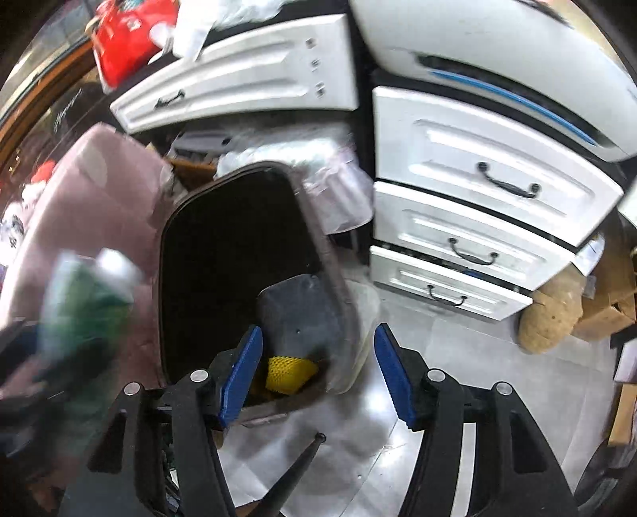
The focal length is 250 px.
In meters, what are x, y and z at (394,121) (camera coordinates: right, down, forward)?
(0.103, -0.201, 0.283)

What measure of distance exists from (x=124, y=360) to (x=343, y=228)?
0.431 meters

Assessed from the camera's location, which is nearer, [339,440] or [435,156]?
[435,156]

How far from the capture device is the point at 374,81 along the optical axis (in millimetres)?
249

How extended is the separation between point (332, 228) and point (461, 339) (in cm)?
52.2

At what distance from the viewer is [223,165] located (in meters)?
0.514

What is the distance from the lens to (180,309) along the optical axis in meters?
0.272

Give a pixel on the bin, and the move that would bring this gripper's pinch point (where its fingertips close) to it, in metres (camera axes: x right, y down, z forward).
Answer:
(335, 278), offset (0.012, -0.027, 0.076)

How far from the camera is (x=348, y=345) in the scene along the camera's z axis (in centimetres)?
17.6

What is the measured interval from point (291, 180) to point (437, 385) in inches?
10.14

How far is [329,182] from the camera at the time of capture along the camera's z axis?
39.8cm

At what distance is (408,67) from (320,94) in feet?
0.430

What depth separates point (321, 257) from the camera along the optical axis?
220mm

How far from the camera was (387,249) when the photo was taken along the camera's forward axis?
0.543 m

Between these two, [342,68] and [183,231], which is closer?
[342,68]

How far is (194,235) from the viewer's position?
33.5 centimetres

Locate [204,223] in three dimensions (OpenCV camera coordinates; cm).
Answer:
(-17.5, -6.7, 33.8)

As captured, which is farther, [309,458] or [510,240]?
[309,458]
